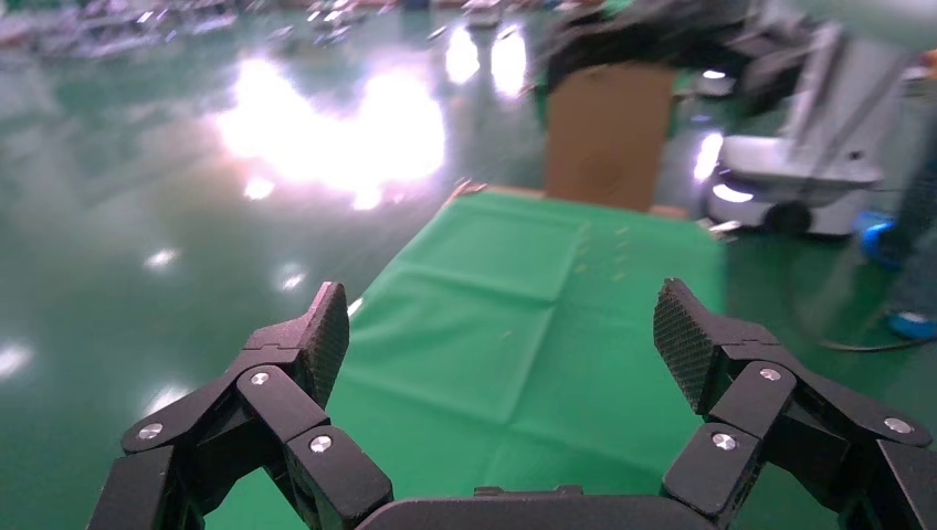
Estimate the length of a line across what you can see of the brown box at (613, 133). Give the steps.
Real size ≈ 36.7 cm
Opposite edges: (548, 123), (665, 141)
Size in the image = sqrt((665 - 548)^2 + (141 - 123)^2) = 118 px
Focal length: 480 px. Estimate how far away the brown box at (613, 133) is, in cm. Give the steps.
Depth = focal length * real size / size in the image = 480 * 36.7 / 118 = 149.3 cm
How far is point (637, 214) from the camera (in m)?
1.08
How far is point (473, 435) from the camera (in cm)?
61.2
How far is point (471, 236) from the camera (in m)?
0.97
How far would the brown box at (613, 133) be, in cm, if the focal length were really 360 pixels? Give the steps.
Depth = focal length * real size / size in the image = 360 * 36.7 / 118 = 112.0 cm
